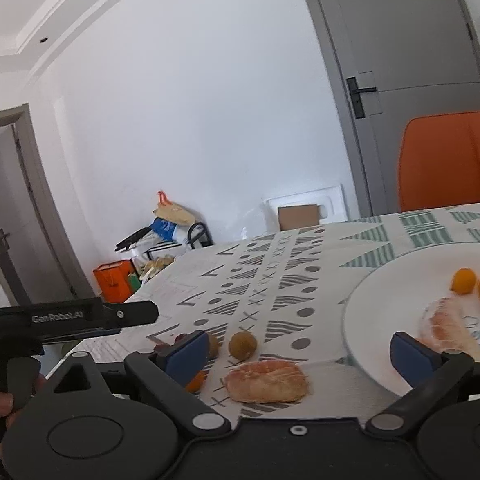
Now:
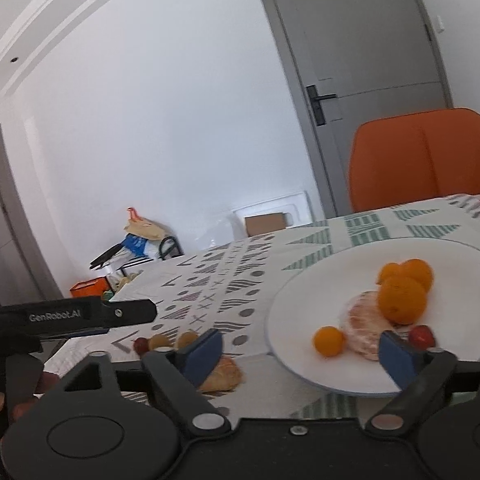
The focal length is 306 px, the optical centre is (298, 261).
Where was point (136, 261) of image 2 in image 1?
[164, 245]
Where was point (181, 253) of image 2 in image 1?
[210, 240]
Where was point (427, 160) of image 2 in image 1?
[475, 161]
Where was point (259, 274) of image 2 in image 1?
[314, 269]
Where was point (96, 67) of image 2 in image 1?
[129, 50]
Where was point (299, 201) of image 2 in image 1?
[334, 194]
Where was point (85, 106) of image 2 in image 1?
[117, 88]
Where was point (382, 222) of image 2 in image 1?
[440, 223]
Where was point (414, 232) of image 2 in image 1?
[475, 237]
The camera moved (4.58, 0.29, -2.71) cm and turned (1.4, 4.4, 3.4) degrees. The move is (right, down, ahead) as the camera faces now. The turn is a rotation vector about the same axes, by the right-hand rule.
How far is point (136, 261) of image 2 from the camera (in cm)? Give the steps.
In image 1: (164, 245)
Lens distortion: too large to triangulate
Estimated depth ≈ 186.9 cm
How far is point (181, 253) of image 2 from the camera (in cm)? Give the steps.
In image 1: (210, 240)
Lens distortion: too large to triangulate
Estimated depth ≈ 199.4 cm
